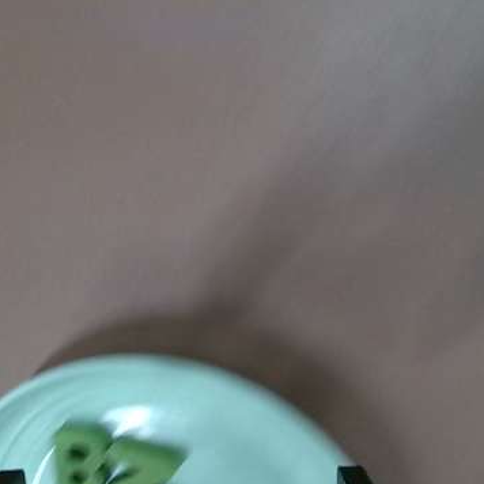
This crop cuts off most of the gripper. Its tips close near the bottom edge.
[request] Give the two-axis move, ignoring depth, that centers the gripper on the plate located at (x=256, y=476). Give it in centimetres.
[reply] 2.8cm to the right and 2.9cm down.
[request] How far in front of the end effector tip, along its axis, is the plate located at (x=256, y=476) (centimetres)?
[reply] 5.6cm.
